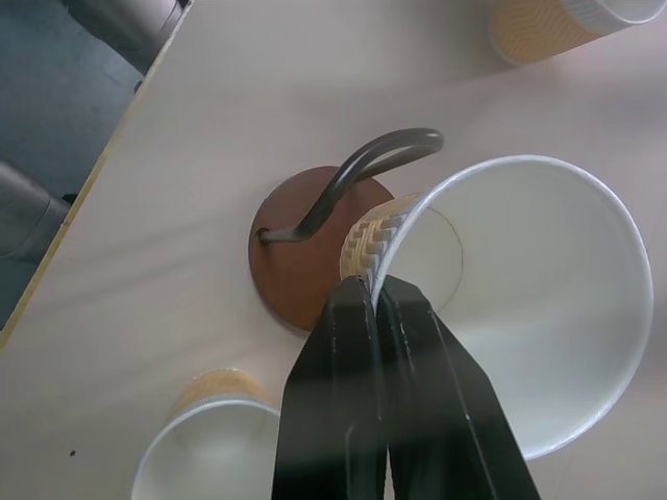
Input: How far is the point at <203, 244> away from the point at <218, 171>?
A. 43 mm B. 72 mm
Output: A. 43 mm
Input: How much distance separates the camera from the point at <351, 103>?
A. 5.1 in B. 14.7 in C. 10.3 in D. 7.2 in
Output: C. 10.3 in
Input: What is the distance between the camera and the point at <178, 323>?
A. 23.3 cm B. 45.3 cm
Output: A. 23.3 cm
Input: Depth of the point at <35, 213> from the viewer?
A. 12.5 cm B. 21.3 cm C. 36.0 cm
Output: C. 36.0 cm
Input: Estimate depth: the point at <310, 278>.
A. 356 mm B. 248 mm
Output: B. 248 mm
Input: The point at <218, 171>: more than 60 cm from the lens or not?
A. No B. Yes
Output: A. No
